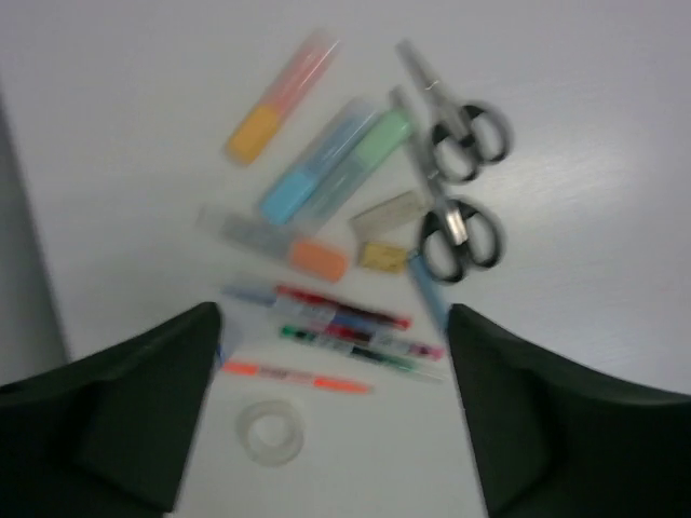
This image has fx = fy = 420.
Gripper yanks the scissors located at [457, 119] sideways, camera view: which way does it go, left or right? left
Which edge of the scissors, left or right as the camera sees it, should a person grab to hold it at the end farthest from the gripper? right
